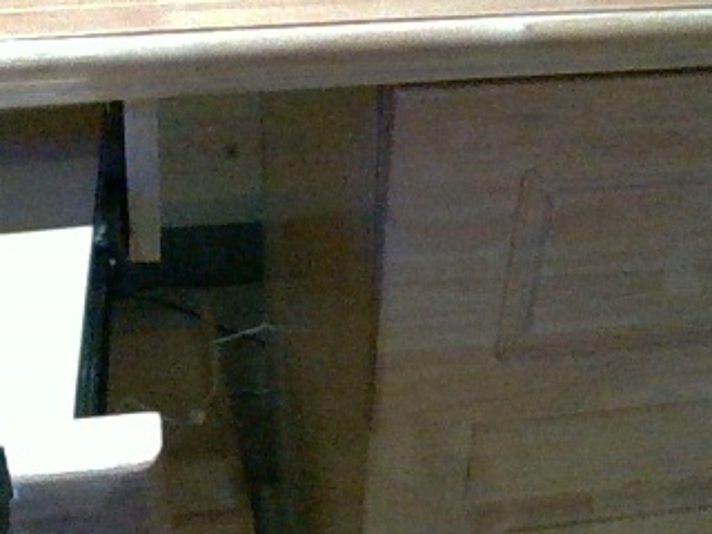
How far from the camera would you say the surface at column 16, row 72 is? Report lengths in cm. ~32.8cm
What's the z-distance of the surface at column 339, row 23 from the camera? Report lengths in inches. ~14.1in
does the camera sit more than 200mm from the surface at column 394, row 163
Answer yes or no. yes
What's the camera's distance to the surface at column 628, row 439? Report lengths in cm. ~51.0cm
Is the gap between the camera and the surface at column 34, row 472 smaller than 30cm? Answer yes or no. yes
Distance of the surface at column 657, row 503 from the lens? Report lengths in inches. ~21.5in
